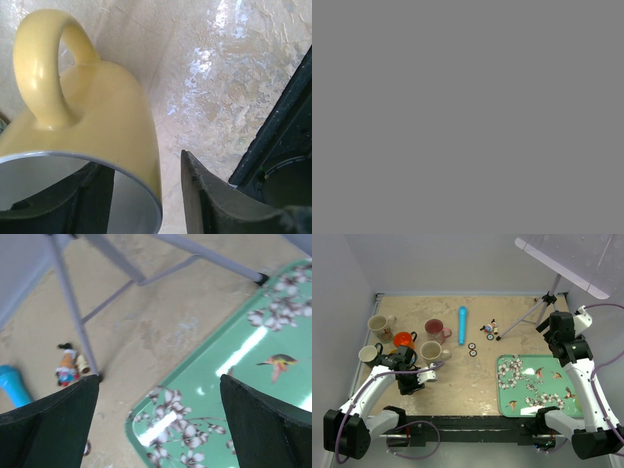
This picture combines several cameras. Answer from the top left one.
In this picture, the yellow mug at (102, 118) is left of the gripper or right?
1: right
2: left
2
